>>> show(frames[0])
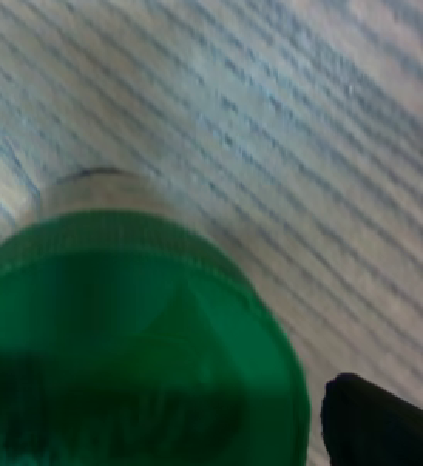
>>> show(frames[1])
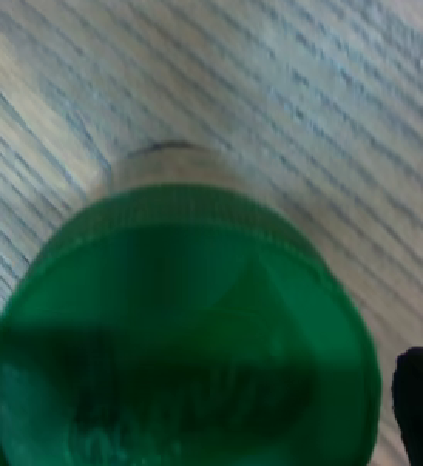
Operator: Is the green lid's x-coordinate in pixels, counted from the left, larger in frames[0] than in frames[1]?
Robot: No.
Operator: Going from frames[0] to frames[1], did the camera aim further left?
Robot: Yes.
